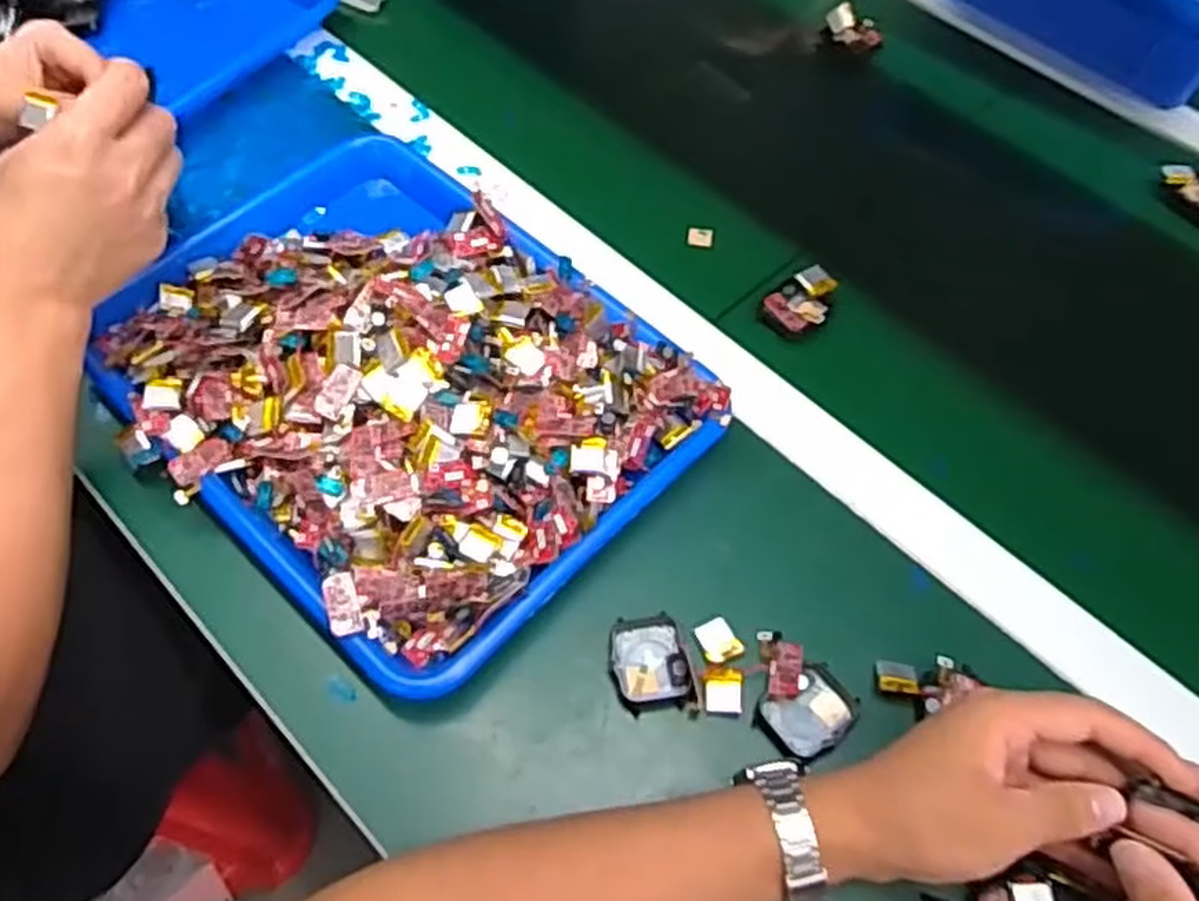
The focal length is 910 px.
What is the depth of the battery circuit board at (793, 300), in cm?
59.1
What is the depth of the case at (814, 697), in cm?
45.6
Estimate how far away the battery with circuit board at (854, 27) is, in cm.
74.5
